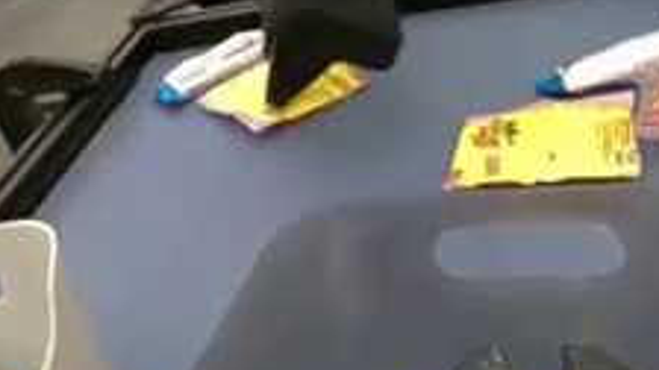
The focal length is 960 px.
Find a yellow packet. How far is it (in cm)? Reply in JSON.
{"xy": [536, 145], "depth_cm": 43.0}
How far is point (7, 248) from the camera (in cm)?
32.2
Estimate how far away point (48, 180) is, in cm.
51.4
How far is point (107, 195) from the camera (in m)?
0.49
